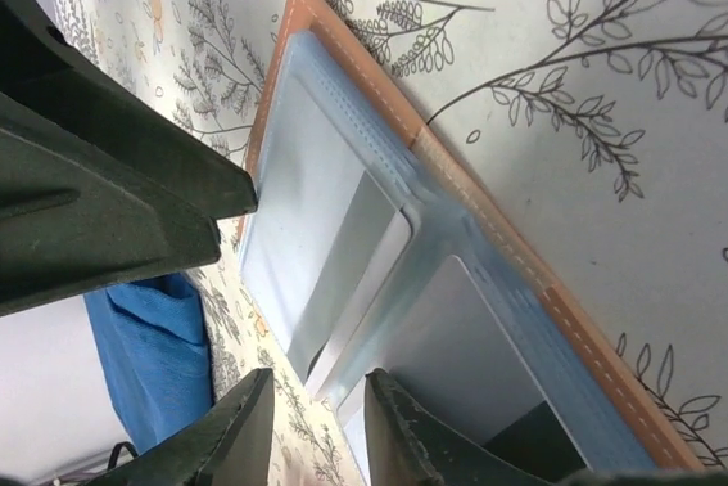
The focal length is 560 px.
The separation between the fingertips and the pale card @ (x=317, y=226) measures 0.041 meters.
